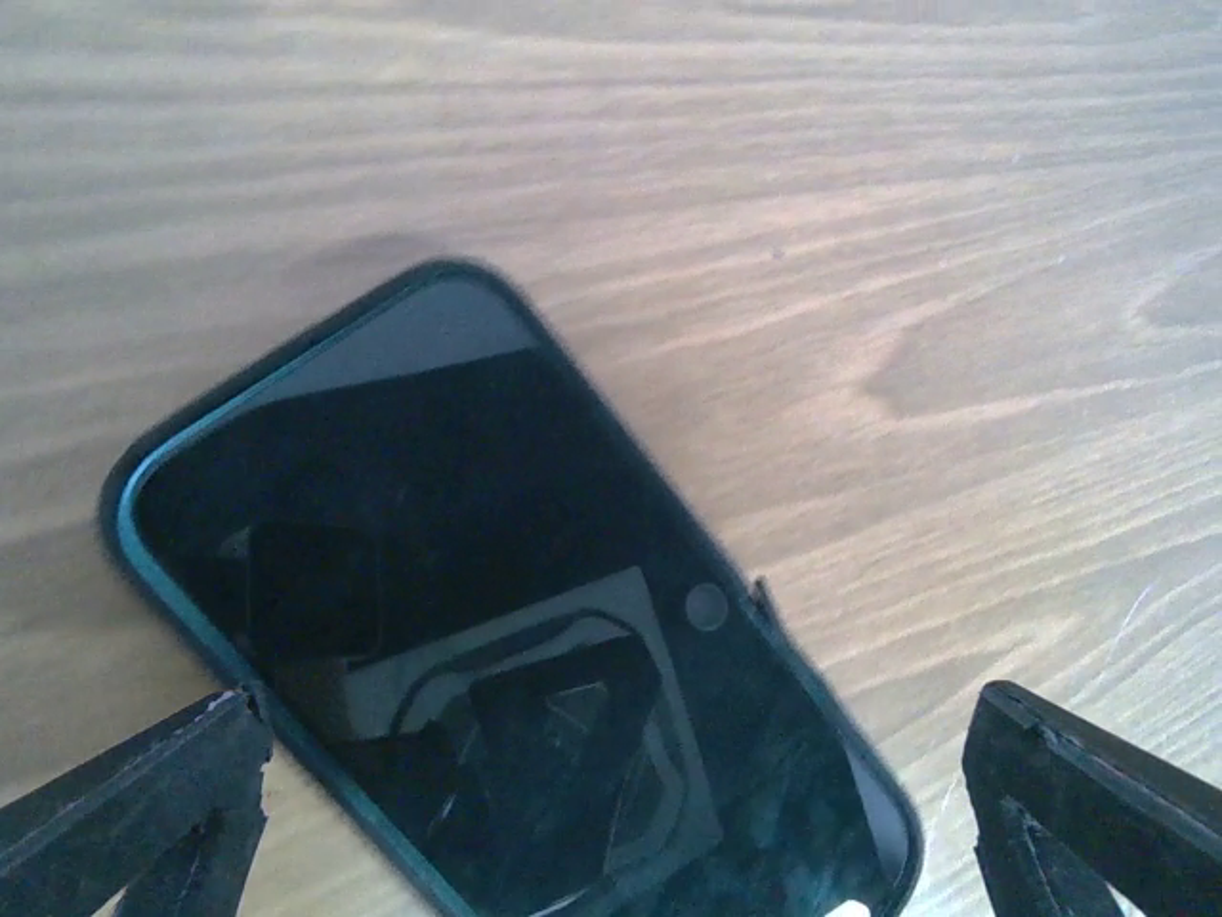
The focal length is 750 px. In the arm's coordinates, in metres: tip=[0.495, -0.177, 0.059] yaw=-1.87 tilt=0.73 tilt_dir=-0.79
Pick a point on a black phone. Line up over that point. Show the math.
Black phone: at (405, 530)
Spot straight below the gripper: (542, 706)
Error right in the picture ≈ -0.023 m
Error up in the picture ≈ 0.028 m
Picture right, in the arm's axes = (cos(yaw), sin(yaw)) = (cos(-1.87), sin(-1.87)) = (-0.295, -0.956)
Picture up, in the arm's axes = (-sin(yaw), cos(yaw)) = (0.956, -0.295)
Move = error right × picture right + error up × picture up = -0.023 × (-0.295, -0.956) + 0.028 × (0.956, -0.295) = (0.034, 0.014) m
Goal = tip + move = (0.495, -0.177) + (0.034, 0.014) = (0.529, -0.163) m
Distance to move = √(0.034² + 0.014²) = 0.037 m
Lined up before moving (within 0.02 m)? 0.037 ≥ 0.02, so no
